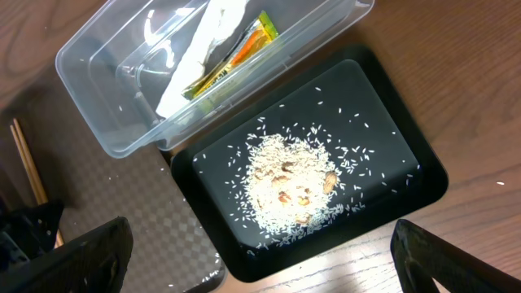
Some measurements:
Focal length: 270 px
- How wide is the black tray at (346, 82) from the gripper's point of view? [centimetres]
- 20.1 cm or so.
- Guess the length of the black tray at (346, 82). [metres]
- around 0.283 m
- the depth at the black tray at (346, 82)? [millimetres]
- Around 306 mm.
